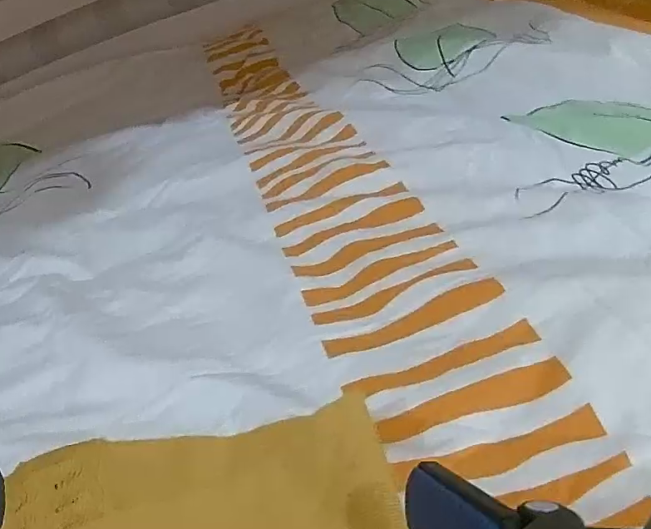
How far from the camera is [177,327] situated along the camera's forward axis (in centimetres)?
34.3

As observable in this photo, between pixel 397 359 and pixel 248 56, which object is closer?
pixel 397 359

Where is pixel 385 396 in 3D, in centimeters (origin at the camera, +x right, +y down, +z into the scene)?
(2.6, 5.6, 26.1)

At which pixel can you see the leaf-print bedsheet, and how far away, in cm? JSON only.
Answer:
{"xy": [119, 296], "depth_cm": 39.1}

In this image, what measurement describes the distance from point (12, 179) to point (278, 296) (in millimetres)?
500

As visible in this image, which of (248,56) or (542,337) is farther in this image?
(248,56)

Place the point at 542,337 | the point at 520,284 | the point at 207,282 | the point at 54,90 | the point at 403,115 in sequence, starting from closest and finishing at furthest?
the point at 542,337, the point at 520,284, the point at 207,282, the point at 403,115, the point at 54,90

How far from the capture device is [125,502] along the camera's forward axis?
23.3 cm

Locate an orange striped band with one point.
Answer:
[377, 246]

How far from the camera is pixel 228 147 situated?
0.57 metres

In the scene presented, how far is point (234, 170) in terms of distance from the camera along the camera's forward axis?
0.52m

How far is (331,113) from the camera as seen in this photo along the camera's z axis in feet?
1.80

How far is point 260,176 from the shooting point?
1.617 feet

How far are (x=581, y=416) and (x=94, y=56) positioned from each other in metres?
0.91

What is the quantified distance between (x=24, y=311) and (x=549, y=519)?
40.6cm

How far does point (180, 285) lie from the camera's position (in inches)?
15.10

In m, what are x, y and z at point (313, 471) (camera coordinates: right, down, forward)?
(-0.003, 0.078, 0.229)

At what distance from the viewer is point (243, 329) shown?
327mm

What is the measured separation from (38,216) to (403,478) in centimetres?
47.3
